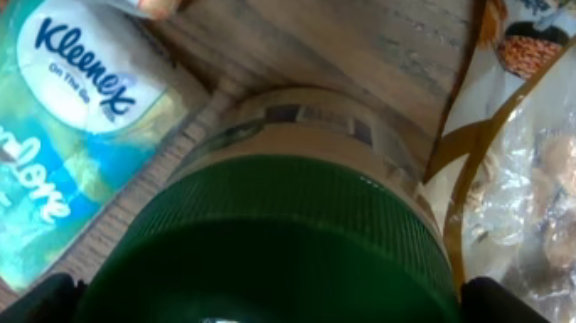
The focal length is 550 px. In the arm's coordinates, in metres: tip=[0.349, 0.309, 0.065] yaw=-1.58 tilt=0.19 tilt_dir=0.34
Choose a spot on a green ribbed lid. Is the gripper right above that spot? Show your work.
Green ribbed lid: at (277, 244)
Where the gripper would land: (283, 305)
Offset right in the picture ≈ 0.001 m
Offset up in the picture ≈ 0.020 m
Picture right, in the arm's axes = (cos(yaw), sin(yaw)) = (cos(-1.58), sin(-1.58)) = (-0.009, -1.000)
Picture up, in the arm's axes = (-sin(yaw), cos(yaw)) = (1.000, -0.009)
Move = offset right * picture right + offset up * picture up = 0.001 * (-0.009, -1.000) + 0.020 * (1.000, -0.009) = (0.020, -0.001) m
Target = tip + move = (0.349, 0.309) + (0.020, -0.001) = (0.369, 0.308) m
Distance to move = sqrt(0.020^2 + (-0.001)^2) = 0.02002 m
Lined up (within 0.02 m)? 0.02002 >= 0.02, so no
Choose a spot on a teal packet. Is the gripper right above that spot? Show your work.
Teal packet: at (71, 96)
Where the gripper would land: (283, 305)
Offset right in the picture ≈ -0.055 m
Offset up in the picture ≈ 0.026 m
Picture right, in the arm's axes = (cos(yaw), sin(yaw)) = (cos(-1.58), sin(-1.58)) = (-0.009, -1.000)
Picture up, in the arm's axes = (-sin(yaw), cos(yaw)) = (1.000, -0.009)
Move = offset right * picture right + offset up * picture up = -0.055 * (-0.009, -1.000) + 0.026 * (1.000, -0.009) = (0.026, 0.055) m
Target = tip + move = (0.349, 0.309) + (0.026, 0.055) = (0.375, 0.364) m
Distance to move = sqrt(0.026^2 + 0.055^2) = 0.061 m
Lined up (within 0.02 m)? 0.061 >= 0.02, so no
